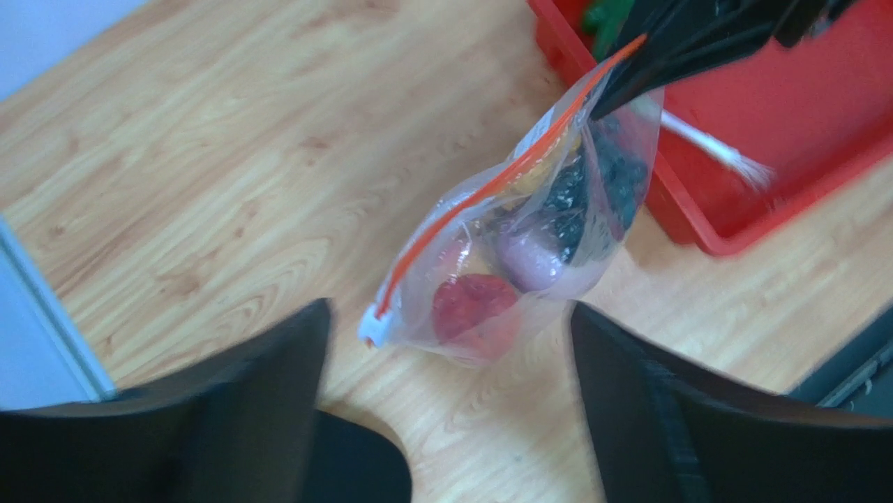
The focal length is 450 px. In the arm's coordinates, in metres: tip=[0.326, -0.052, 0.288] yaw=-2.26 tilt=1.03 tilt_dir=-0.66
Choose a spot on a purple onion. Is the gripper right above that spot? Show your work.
Purple onion: pixel (532, 256)
Going straight down, the gripper lands at: (466, 323)
Error right in the image ~ 0.036 m
Error up in the image ~ 0.030 m
Image right, in the arm's axes = (cos(yaw), sin(yaw)) = (cos(-2.26), sin(-2.26)) = (-0.636, -0.772)
Image up, in the arm's axes = (-sin(yaw), cos(yaw)) = (0.772, -0.636)
Move = error right * image right + error up * image up = 0.036 * (-0.636, -0.772) + 0.030 * (0.772, -0.636) = (0.000, -0.047) m
Target = tip + move = (0.326, -0.052) + (0.000, -0.047) = (0.326, -0.099) m
Distance to move = sqrt(0.000**2 + (-0.047)**2) = 0.047 m
Lined up (within 0.02 m)? 0.047 >= 0.02, so no
